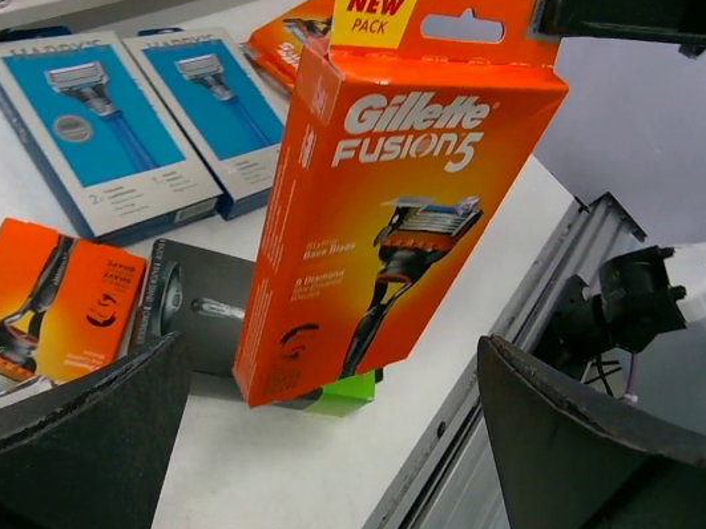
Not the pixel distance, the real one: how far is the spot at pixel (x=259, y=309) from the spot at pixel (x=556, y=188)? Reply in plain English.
Measured in 3D, the distance from the spot at pixel (x=259, y=309) to the spot at pixel (x=556, y=188) is 67.4 cm.
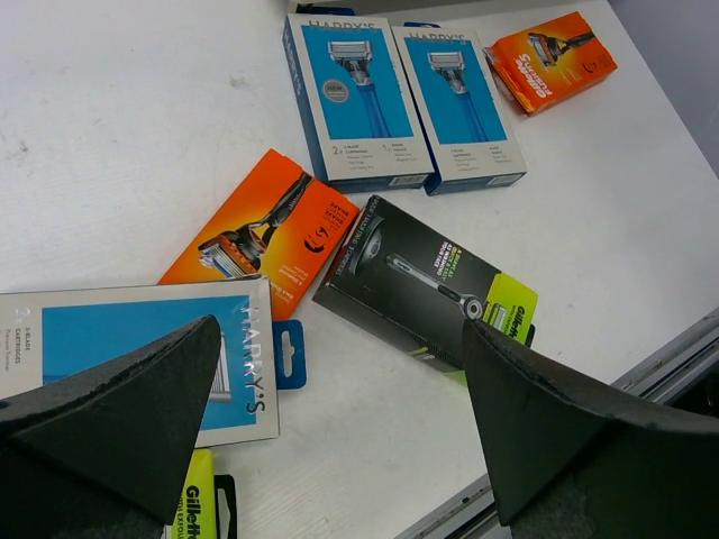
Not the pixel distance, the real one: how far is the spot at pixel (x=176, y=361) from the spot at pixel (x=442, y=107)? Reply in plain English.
Measured in 3D, the distance from the spot at pixel (x=176, y=361) to the spot at pixel (x=442, y=107) is 42.8 cm.
